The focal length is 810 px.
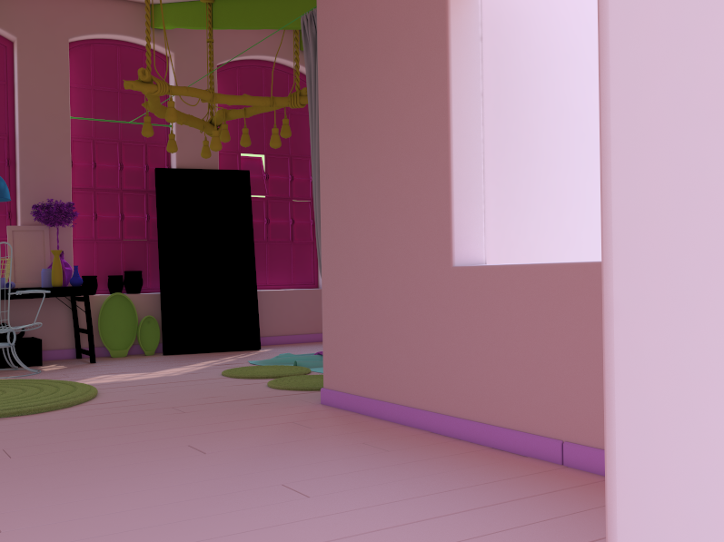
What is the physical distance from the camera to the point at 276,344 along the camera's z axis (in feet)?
33.9

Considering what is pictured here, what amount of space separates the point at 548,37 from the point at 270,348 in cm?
598

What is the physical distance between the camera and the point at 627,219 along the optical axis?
69 centimetres

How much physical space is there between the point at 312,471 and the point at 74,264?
6.44m

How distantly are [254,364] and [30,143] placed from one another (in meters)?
3.51

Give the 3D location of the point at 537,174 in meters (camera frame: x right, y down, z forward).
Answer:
(1.04, -0.57, 4.82)

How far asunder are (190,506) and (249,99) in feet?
14.6

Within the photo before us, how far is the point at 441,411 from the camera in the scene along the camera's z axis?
4.45m

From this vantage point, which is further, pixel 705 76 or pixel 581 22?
pixel 581 22

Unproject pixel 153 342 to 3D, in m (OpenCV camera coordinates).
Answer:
(-2.41, 0.83, 9.29)

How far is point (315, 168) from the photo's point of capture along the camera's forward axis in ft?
18.4

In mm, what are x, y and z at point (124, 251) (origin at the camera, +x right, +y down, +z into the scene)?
(-2819, -237, 9527)

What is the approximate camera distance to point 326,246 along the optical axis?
5.48 metres

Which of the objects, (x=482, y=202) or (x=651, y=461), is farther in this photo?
(x=482, y=202)

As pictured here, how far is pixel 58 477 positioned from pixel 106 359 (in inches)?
216

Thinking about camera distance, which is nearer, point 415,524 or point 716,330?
point 716,330

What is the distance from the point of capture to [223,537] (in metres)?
2.74

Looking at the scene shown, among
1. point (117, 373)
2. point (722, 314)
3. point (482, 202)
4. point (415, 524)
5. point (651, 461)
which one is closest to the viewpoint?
point (722, 314)

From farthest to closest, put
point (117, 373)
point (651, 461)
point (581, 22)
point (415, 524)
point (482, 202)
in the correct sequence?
point (117, 373)
point (581, 22)
point (482, 202)
point (415, 524)
point (651, 461)

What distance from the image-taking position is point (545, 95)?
4.86 m

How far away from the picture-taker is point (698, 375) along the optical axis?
0.64 m

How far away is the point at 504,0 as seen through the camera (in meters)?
4.69

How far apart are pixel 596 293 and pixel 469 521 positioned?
1.21m
